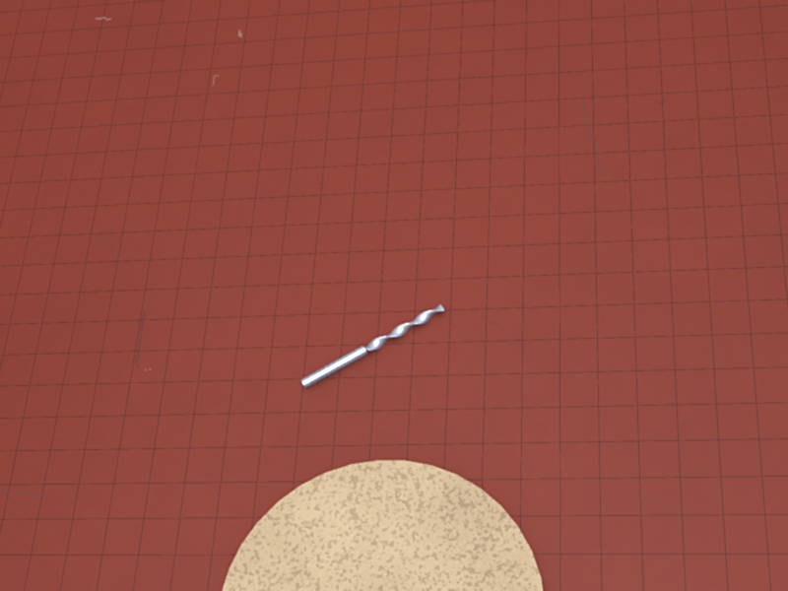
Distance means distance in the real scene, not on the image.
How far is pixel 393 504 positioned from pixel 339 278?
0.09 metres

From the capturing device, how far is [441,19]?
51.8 centimetres

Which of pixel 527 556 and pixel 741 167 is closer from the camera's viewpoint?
pixel 527 556

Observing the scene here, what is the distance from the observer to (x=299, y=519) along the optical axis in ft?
1.40

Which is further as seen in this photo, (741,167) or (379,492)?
(741,167)

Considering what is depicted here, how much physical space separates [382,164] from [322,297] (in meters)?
0.06

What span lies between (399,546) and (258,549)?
0.04 meters

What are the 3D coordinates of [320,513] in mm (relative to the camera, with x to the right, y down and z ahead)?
(-22, 67, 425)

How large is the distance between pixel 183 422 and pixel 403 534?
8.6 cm

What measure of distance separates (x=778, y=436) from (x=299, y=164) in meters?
0.19

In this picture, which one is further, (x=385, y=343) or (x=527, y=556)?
(x=385, y=343)

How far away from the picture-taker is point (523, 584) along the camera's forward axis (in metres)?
0.40

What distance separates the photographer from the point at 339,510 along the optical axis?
425 millimetres

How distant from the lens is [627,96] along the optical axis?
48.7 centimetres

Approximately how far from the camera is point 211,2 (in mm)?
542

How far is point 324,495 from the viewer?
428 millimetres

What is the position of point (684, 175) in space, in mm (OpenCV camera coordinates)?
(98, -40, 467)

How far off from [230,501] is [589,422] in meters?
0.12

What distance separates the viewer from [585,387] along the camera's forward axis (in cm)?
43.5

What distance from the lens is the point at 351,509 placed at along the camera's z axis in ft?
1.39

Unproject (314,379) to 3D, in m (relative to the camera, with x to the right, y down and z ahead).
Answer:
(-0.026, 0.027, 0.449)
